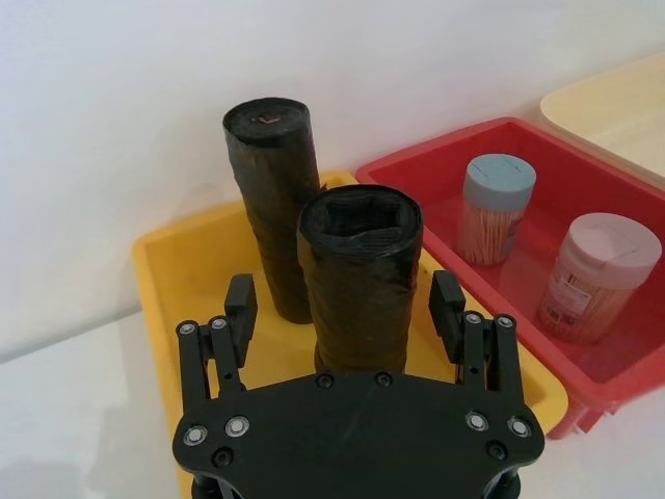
Prompt: Which is closer to where the photo was taken from, the pink-lidded jar at 603,276 or the garbage bag at 358,282? Answer in a sentence.
Response: The garbage bag is in front.

Prompt: The pink-lidded jar at 603,276 — how long is it, in meters? Tell me briefly.
Response: 0.092 metres end to end.

